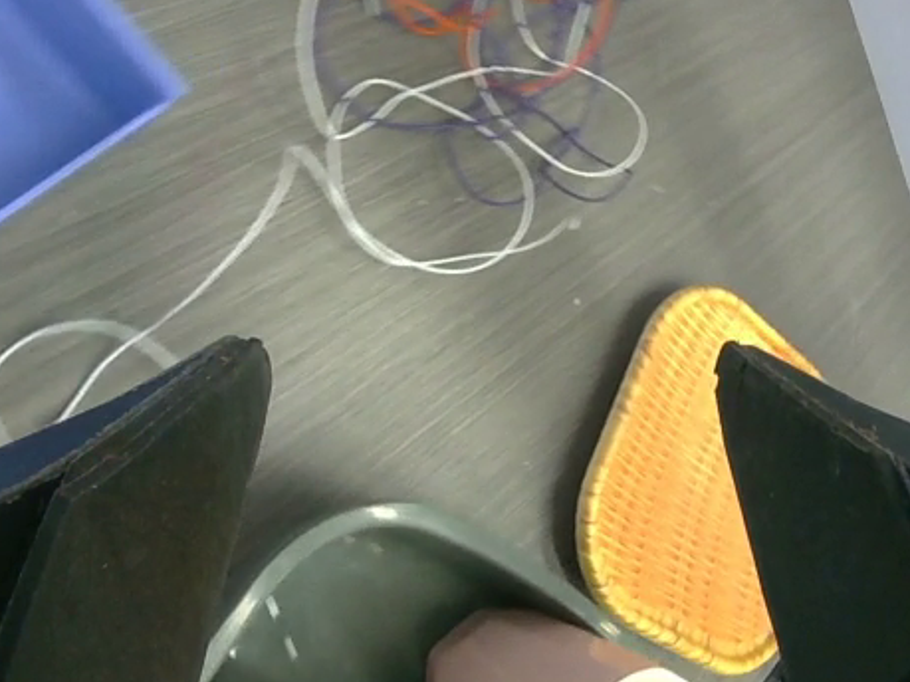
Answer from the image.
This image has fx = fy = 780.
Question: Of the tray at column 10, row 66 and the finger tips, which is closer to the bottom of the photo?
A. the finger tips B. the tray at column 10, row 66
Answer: A.

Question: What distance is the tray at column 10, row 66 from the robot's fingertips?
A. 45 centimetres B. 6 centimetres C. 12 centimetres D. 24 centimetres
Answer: D.

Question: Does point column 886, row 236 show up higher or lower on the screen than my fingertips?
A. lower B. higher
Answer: B.

